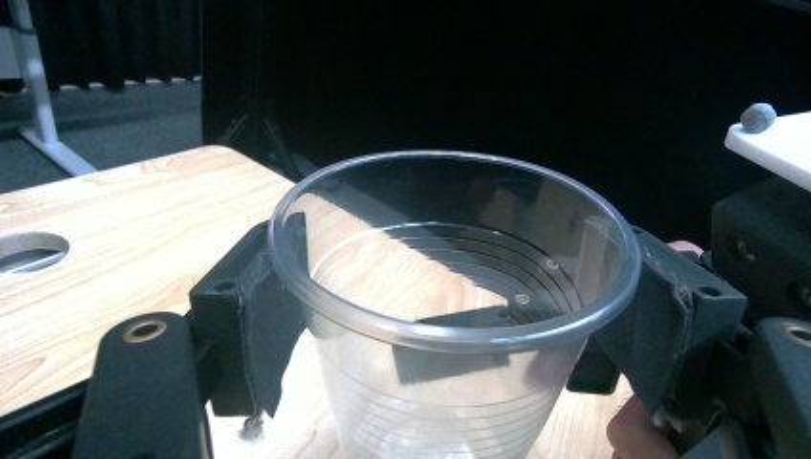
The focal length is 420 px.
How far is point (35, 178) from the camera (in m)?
1.288
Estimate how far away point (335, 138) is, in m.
1.311
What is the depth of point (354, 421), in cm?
8.6
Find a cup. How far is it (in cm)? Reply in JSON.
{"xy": [458, 262], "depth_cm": 14.4}
